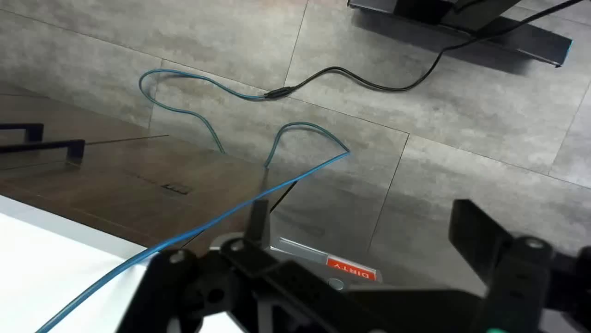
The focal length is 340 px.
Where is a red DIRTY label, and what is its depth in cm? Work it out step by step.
Pixel: (364, 272)
Edges: (326, 260), (375, 276)
Size in pixels = √((375 - 326)² + (276 - 260)²) = 52 px
Real size ≈ 7.8 cm
Distance = focal length · real size / size in pixels = 340 · 7.8 / 52 = 51.0 cm
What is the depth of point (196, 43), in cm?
118.5
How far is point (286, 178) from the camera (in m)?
1.107
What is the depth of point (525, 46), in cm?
94.2
